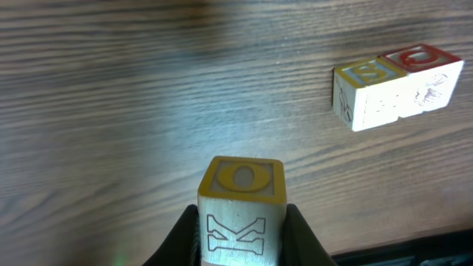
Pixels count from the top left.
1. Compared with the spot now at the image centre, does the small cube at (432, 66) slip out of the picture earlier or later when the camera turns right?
later
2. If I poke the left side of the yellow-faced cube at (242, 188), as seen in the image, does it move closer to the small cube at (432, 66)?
yes
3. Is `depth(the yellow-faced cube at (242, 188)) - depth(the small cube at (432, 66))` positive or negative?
negative
